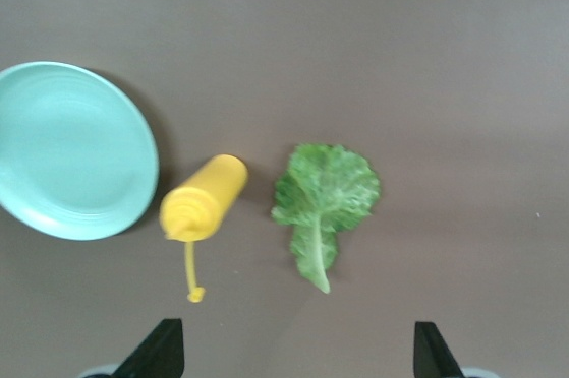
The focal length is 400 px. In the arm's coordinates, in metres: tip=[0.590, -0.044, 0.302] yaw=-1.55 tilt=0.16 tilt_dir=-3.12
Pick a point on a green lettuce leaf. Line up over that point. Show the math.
Green lettuce leaf: pixel (329, 186)
Spot straight below the gripper: (315, 170)
Offset right in the picture: about 0.016 m
Offset up in the picture: about -0.019 m
Picture right, in the arm's axes = (cos(yaw), sin(yaw)) = (cos(-1.55), sin(-1.55)) = (0.021, -1.000)
Picture up, in the arm's axes = (-sin(yaw), cos(yaw)) = (1.000, 0.021)
Move = offset right * picture right + offset up * picture up = 0.016 * (0.021, -1.000) + (-0.019) * (1.000, 0.021) = (-0.019, -0.016) m
New position = tip + move = (0.590, -0.044) + (-0.019, -0.016) = (0.571, -0.060) m
Length of the move = sqrt((-0.019)^2 + (-0.016)^2) = 0.025 m
Lined up to begin with (within 0.02 m)? 0.025 >= 0.02, so no
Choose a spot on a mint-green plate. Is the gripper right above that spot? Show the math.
Mint-green plate: pixel (79, 158)
Spot straight below the gripper: (315, 170)
Offset right in the picture: about -0.271 m
Offset up in the picture: about 0.013 m
Picture right, in the arm's axes = (cos(yaw), sin(yaw)) = (cos(-1.55), sin(-1.55)) = (0.021, -1.000)
Picture up, in the arm's axes = (-sin(yaw), cos(yaw)) = (1.000, 0.021)
Move = offset right * picture right + offset up * picture up = -0.271 * (0.021, -1.000) + 0.013 * (1.000, 0.021) = (0.007, 0.271) m
New position = tip + move = (0.590, -0.044) + (0.007, 0.271) = (0.597, 0.227) m
Length of the move = sqrt(0.007^2 + 0.271^2) = 0.271 m
Lined up (within 0.02 m)? 0.271 >= 0.02, so no
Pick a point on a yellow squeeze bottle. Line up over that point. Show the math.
Yellow squeeze bottle: pixel (195, 206)
Spot straight below the gripper: (315, 170)
Offset right in the picture: about -0.094 m
Offset up in the picture: about 0.001 m
Picture right, in the arm's axes = (cos(yaw), sin(yaw)) = (cos(-1.55), sin(-1.55)) = (0.021, -1.000)
Picture up, in the arm's axes = (-sin(yaw), cos(yaw)) = (1.000, 0.021)
Move = offset right * picture right + offset up * picture up = -0.094 * (0.021, -1.000) + 0.001 * (1.000, 0.021) = (-0.001, 0.094) m
New position = tip + move = (0.590, -0.044) + (-0.001, 0.094) = (0.589, 0.050) m
Length of the move = sqrt((-0.001)^2 + 0.094^2) = 0.094 m
Lined up to begin with (within 0.02 m)? 0.094 >= 0.02, so no
